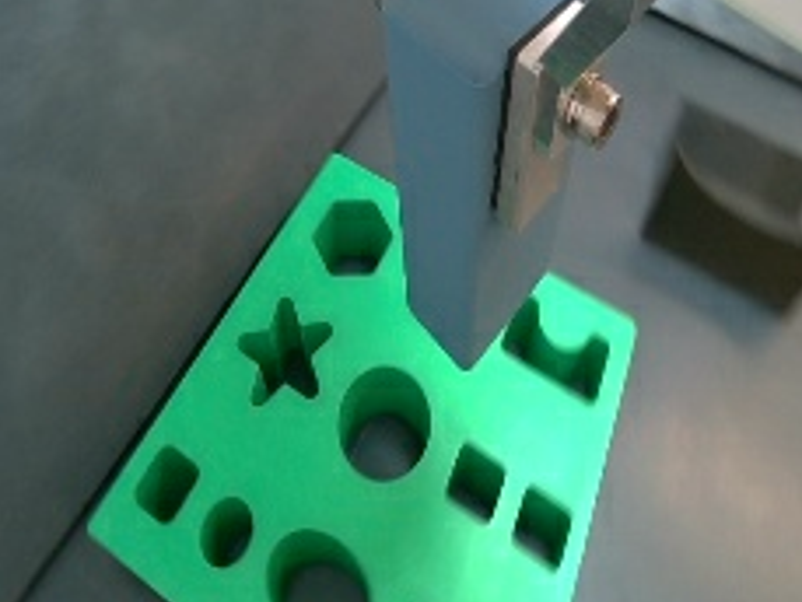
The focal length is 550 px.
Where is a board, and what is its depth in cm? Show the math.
Pixel: (446, 554)
Endpoints: (195, 361), (577, 575)
Apparent size = sqrt((577 - 195)^2 + (575 - 361)^2) = 438 px
Real size: about 22.9 cm
Distance = focal length * real size / apparent size = 550 * 22.9 / 438 = 28.8 cm
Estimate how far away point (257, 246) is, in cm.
40.8
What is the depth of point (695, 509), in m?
0.348
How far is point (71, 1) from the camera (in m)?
0.326
